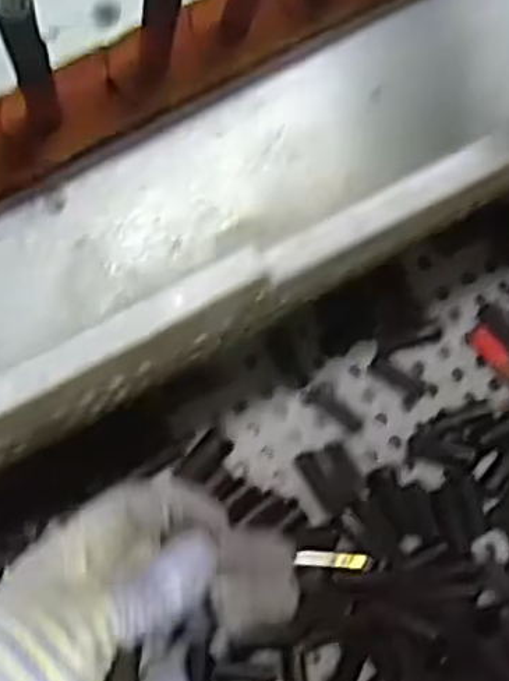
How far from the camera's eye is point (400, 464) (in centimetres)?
67.6

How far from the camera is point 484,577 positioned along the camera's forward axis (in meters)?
0.665

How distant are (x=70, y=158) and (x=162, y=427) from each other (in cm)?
22.7

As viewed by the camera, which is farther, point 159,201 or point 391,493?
point 391,493

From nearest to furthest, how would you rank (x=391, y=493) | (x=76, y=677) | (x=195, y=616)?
(x=76, y=677)
(x=195, y=616)
(x=391, y=493)

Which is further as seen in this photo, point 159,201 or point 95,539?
point 159,201

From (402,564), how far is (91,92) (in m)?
0.377

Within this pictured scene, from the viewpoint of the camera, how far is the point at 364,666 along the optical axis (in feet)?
2.119

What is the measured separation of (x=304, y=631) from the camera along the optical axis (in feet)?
2.104

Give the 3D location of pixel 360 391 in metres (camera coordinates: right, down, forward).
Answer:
(0.077, 0.037, 0.684)

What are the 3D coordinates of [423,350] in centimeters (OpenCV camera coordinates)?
(12.4, 0.8, 69.1)

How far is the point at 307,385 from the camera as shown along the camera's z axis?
26.94 inches

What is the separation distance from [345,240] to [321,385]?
28.3cm

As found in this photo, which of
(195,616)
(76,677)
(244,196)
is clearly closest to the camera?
(76,677)

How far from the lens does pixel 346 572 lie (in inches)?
25.46

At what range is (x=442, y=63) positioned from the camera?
22.10 inches

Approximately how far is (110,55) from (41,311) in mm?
142

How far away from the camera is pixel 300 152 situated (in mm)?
531

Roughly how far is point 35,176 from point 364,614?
1.209ft

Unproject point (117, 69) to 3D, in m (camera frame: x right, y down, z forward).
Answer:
(-0.071, -0.141, 0.488)

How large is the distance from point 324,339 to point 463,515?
0.160 metres

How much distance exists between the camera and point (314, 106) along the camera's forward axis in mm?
533
